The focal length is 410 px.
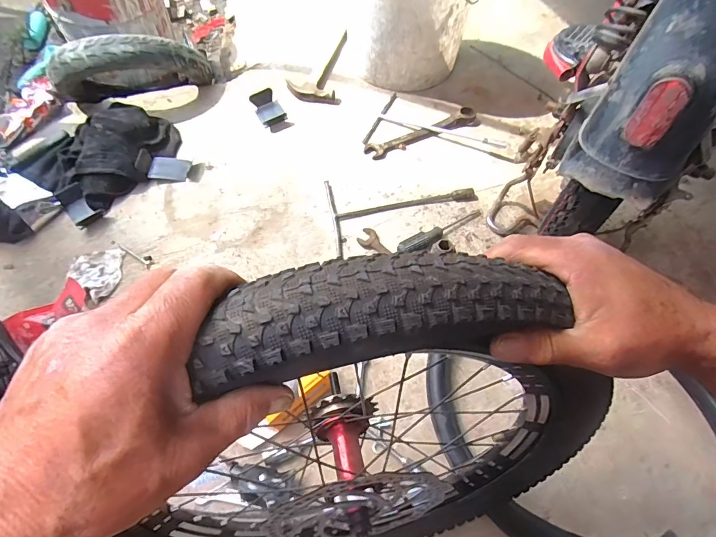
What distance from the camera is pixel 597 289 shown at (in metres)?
0.241

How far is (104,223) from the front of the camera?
0.847 meters

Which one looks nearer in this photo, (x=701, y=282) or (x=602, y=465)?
(x=602, y=465)

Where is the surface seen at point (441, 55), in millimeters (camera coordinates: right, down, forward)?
(197, -500, 957)

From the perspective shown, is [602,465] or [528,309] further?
[602,465]

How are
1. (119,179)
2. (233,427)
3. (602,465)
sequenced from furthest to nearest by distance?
(119,179) > (602,465) > (233,427)

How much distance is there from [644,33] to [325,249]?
53.3cm

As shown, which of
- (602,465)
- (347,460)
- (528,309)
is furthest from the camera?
(602,465)

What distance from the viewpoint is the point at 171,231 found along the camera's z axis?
2.704ft

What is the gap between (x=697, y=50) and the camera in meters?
0.386

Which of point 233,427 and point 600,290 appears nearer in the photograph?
point 233,427

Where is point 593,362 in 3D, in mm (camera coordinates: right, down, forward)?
(135, 54, 235)

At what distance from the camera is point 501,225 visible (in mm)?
795

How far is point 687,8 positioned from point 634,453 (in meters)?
0.549

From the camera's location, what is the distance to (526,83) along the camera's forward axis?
1065mm

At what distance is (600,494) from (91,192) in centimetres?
105.4

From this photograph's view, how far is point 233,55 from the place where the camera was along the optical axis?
1273 mm

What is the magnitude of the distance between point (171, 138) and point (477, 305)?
95.1 centimetres

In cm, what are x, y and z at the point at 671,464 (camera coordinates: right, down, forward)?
(44.7, 28.0, 58.2)

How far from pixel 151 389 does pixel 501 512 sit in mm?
500

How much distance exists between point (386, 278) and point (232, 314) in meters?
0.077

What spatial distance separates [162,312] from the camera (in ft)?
0.589

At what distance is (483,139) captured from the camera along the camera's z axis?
885 millimetres
